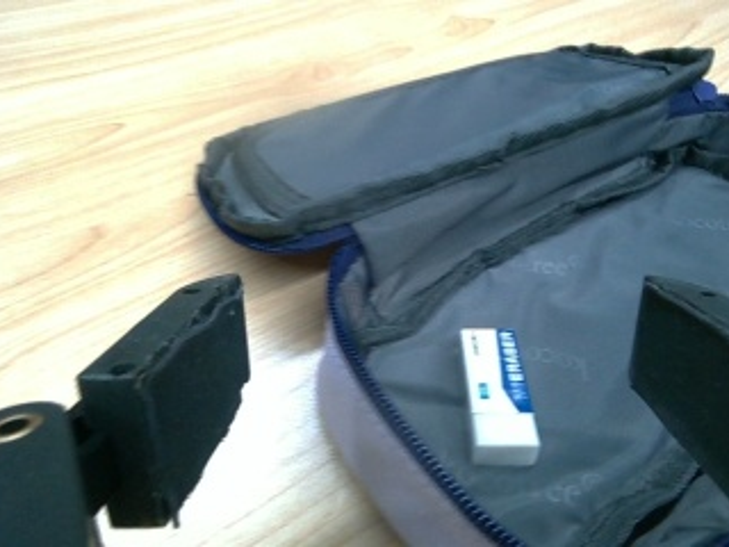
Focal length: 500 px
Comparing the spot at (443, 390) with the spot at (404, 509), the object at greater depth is the spot at (443, 390).
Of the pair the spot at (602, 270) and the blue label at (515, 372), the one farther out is the spot at (602, 270).
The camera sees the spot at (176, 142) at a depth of 9 inches.
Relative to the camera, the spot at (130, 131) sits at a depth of 9 inches.
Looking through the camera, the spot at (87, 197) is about 8 inches away.
